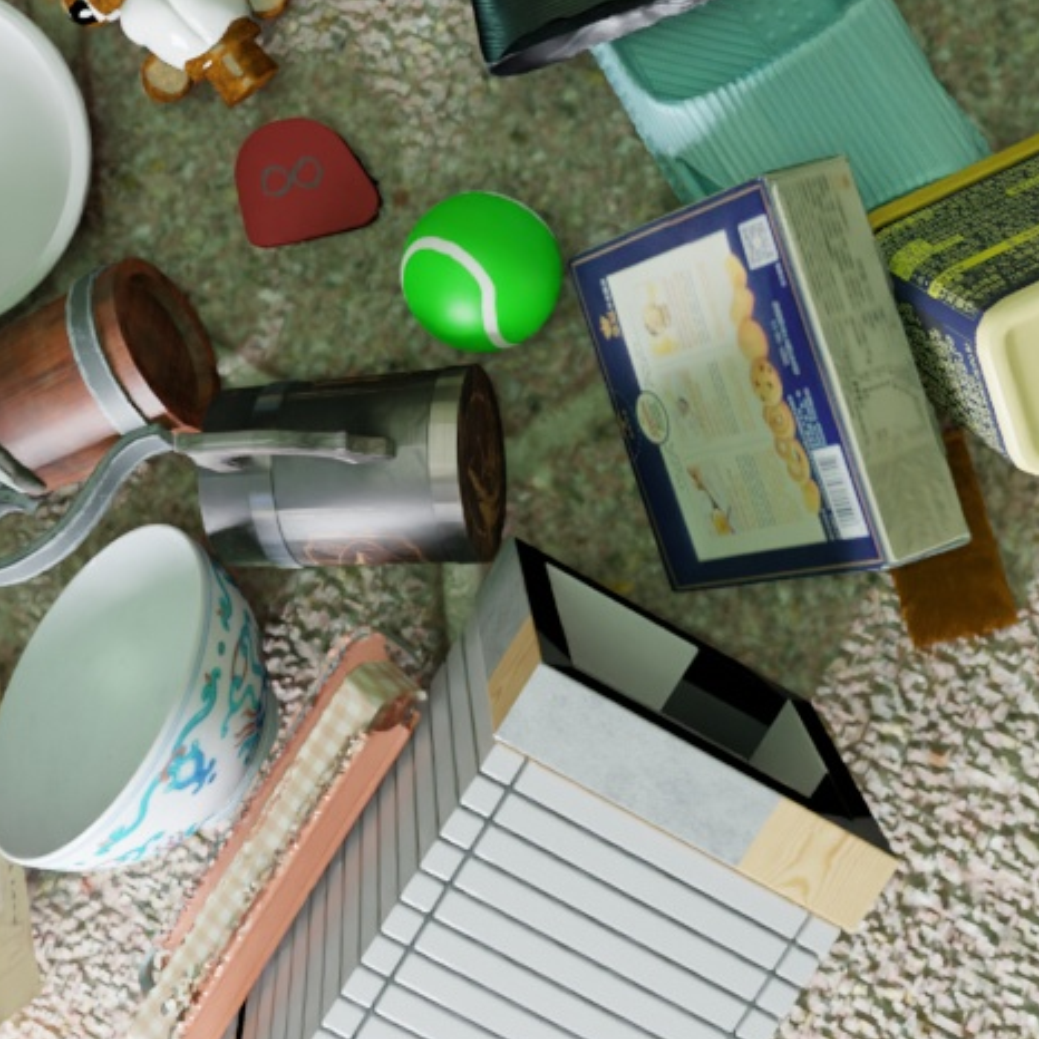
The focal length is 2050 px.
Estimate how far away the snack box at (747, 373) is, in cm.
76.9
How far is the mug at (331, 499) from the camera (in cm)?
81.4
